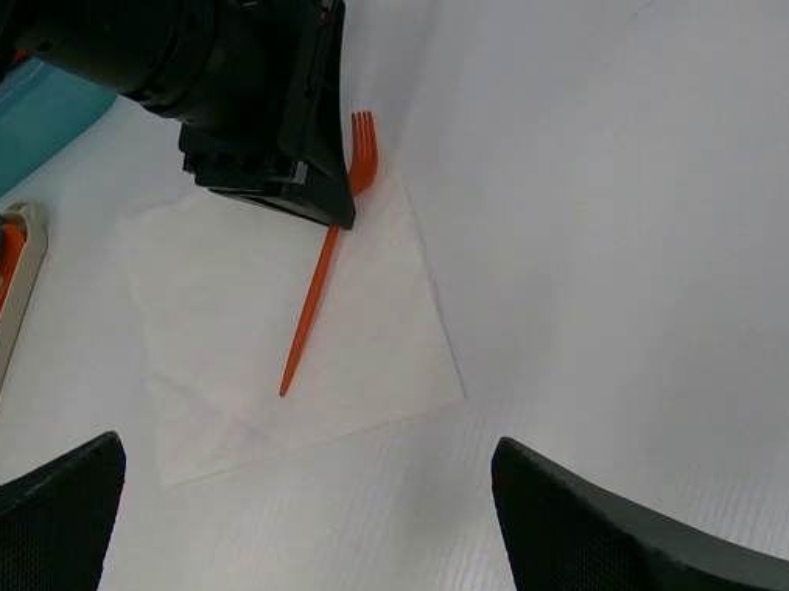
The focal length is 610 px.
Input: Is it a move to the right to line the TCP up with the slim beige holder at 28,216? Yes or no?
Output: no
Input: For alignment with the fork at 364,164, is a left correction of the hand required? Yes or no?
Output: no
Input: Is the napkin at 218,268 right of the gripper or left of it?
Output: left
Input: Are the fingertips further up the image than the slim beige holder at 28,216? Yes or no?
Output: no
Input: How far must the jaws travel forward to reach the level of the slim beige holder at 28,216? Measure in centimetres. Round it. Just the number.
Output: 31
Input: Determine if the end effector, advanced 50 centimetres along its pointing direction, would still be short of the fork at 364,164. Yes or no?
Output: no
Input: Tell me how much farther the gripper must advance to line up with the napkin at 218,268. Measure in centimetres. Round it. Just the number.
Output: 23
